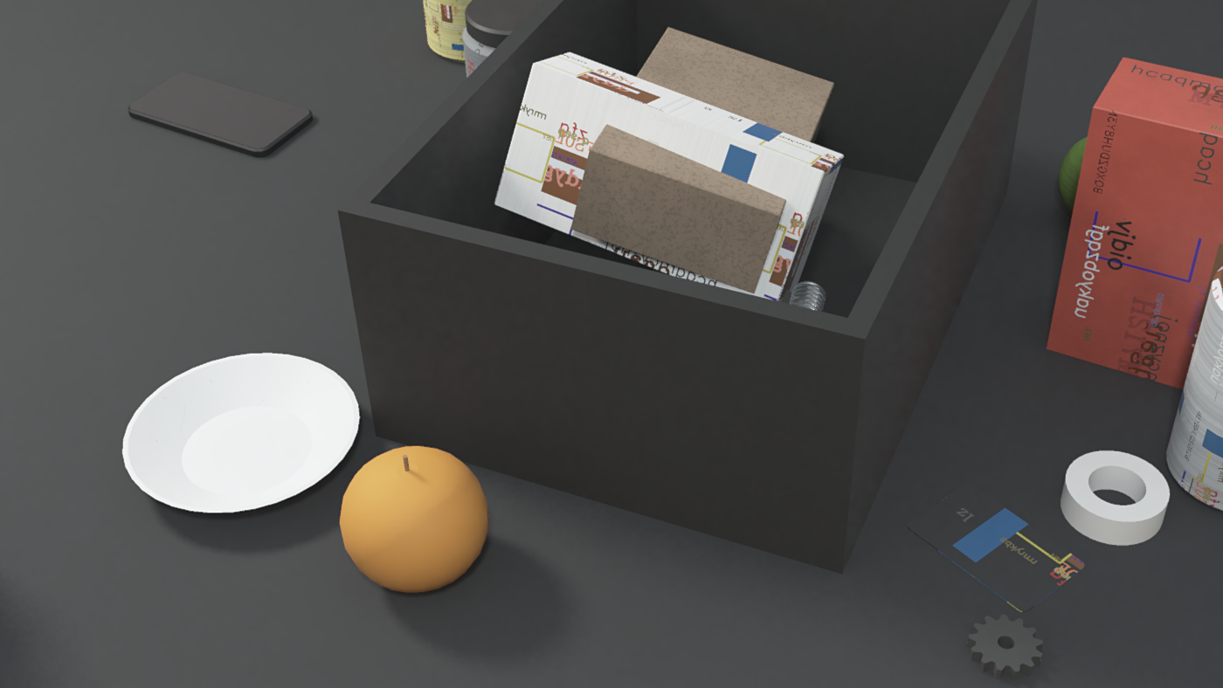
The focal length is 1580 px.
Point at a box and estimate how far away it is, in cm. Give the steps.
Position in the image: (1144, 224)
Edge pixels: (1122, 371), (1180, 70)
Span in pixels = sqrt((1180 - 1122)**2 + (371 - 70)**2) = 307 px
True span ~ 19.2 cm
Depth = focal length * true span / span in pixels = 1580 * 19.2 / 307 = 98.8 cm
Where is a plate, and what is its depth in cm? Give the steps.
Position in the image: (240, 432)
Edge pixels: (125, 461), (357, 403)
Span in pixels = sqrt((357 - 125)**2 + (461 - 403)**2) = 239 px
True span ~ 14.0 cm
Depth = focal length * true span / span in pixels = 1580 * 14.0 / 239 = 92.6 cm
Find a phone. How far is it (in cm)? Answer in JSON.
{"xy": [221, 114], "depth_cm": 126.1}
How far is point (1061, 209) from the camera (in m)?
1.144
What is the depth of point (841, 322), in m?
0.783
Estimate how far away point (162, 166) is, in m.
1.221
